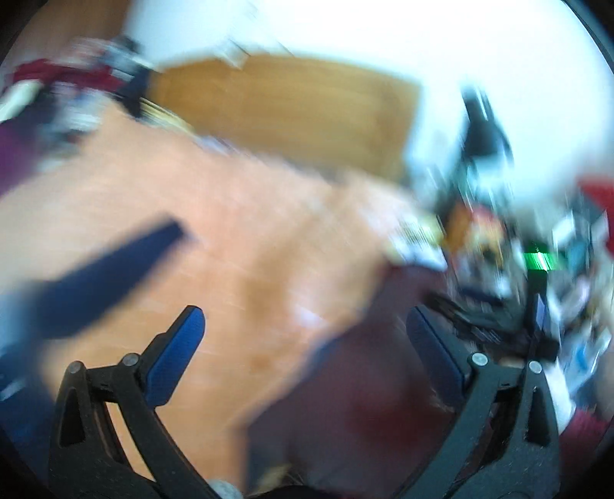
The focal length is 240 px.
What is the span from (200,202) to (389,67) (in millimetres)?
875

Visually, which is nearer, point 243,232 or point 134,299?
point 134,299

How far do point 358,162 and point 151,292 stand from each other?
80.4cm

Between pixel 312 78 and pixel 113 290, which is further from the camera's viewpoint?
pixel 312 78

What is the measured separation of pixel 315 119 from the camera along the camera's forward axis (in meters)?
0.843

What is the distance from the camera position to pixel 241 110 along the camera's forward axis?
0.918m

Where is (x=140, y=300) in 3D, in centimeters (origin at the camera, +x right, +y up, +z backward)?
(-24.4, -8.1, -29.0)

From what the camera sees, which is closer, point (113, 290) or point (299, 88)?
point (113, 290)

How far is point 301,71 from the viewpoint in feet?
2.610

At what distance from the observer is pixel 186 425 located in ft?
0.572

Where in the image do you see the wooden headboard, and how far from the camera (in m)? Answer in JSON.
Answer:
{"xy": [283, 111], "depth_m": 0.871}

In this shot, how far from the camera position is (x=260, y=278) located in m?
0.403

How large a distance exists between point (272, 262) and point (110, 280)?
0.991 feet

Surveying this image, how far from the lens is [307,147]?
2.935ft

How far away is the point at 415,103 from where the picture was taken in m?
0.698

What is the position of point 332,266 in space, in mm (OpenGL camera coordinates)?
(61, -40, -479)

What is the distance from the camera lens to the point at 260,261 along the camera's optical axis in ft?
1.430

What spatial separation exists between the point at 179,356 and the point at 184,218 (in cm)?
44.1

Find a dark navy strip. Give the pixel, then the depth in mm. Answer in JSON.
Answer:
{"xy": [99, 280], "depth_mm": 285}
